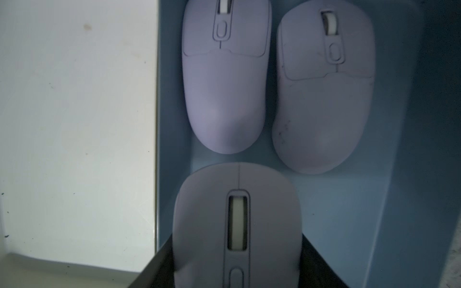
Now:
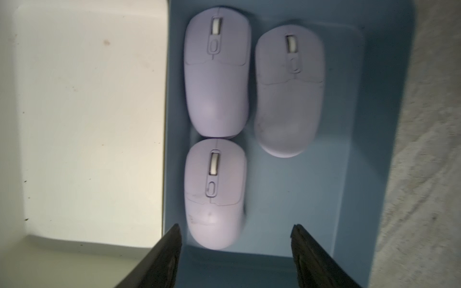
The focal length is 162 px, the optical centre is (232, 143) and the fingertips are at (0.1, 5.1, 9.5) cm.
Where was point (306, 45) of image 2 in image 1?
[350, 25]
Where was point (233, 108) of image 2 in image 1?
[248, 113]
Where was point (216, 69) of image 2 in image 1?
[225, 61]
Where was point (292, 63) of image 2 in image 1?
[332, 50]
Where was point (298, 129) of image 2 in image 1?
[336, 139]
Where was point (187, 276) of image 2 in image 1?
out of view
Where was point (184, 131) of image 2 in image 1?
[184, 137]
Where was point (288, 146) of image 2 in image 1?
[320, 161]
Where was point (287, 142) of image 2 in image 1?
[319, 156]
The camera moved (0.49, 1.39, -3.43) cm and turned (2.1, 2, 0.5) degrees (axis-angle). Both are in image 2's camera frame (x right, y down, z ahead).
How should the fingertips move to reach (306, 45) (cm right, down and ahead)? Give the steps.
Match in image 1: (350, 25)
Lens distortion: small
Corrected for the turn = (350, 25) rotated by (-2.1, -2, -0.5) degrees = (338, 36)
Disparity in x = 338 - 306 = 32 px
Pixels from centre = 338 - 232 = 106 px
Depth = (focal length * move right - pixels from centre * move ahead) / disparity = (162 * 0.49 - 106 * (-3.43)) / 32 = (79.38 - (-363.58)) / 32 = 442.96 / 32 = 13.8 cm
Right of the camera ~ 6.2 cm
Down from the camera ~ -7.7 cm
Offset = (right, down, depth) - fingertips = (6.2, -7.7, 13.8) - (0.1, 5.1, 9.5) = (6.1, -12.8, 4.3) cm
Between the fingers? no
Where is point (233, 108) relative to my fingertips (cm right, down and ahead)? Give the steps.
Match in image 1: (248, 113)
Lens distortion: small
Corrected for the turn = (248, 113) rotated by (-2.1, -2, -0.5) degrees = (242, 119)
Disparity in y = 119 - 108 = 11 px
Pixels from centre = 119 - 143 = -24 px
Depth = (focal length * move down - pixels from centre * move ahead) / disparity = (162 * 1.39 - (-24) * (-3.43)) / 11 = (225.18 - 82.32) / 11 = 142.86 / 11 = 13.0 cm
Right of the camera ~ 0.1 cm
Down from the camera ~ -2.6 cm
Offset = (right, down, depth) - fingertips = (0.1, -2.6, 13.0) - (0.1, 5.1, 9.5) = (0.0, -7.7, 3.5) cm
Between the fingers? no
